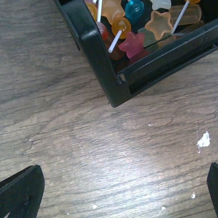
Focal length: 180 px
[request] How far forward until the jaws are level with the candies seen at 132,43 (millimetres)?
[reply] 76mm
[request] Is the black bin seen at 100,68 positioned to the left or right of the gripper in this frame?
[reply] left
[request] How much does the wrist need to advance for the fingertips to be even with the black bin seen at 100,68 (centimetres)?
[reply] 1.7cm
